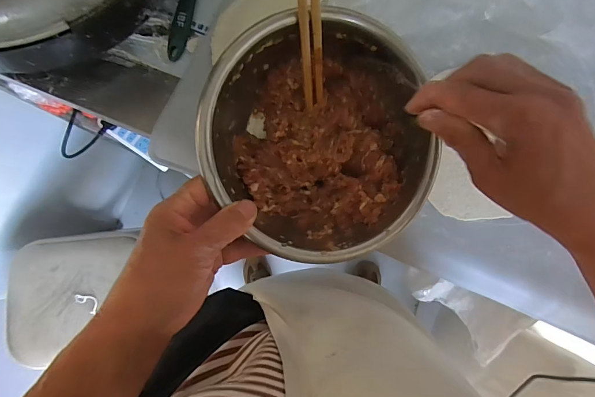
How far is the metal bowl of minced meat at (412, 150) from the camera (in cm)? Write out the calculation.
Endpoints: (328, 5), (327, 263)
Real size ≈ 23.2 cm
Apparent size = √((328 − 327)² + (263 − 5)²) = 258 px
Focal length ≈ 360 px
Depth = focal length × real size / apparent size = 360 × 23.2 / 258 = 32.4 cm
